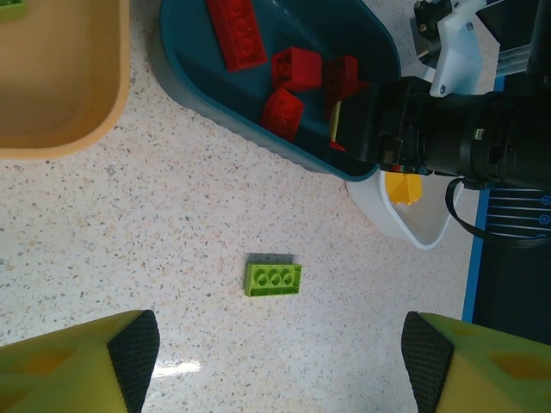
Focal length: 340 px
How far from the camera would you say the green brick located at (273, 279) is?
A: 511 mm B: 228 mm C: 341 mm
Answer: C
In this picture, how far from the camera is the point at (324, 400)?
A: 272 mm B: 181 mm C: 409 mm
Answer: C
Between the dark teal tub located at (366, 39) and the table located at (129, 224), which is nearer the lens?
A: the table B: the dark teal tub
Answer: A
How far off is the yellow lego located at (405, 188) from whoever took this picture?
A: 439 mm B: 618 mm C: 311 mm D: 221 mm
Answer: A
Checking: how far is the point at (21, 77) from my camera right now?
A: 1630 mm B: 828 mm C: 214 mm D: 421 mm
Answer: C
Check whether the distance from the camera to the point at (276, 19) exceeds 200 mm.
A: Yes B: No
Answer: A
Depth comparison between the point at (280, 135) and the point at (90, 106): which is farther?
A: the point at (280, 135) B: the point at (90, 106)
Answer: A
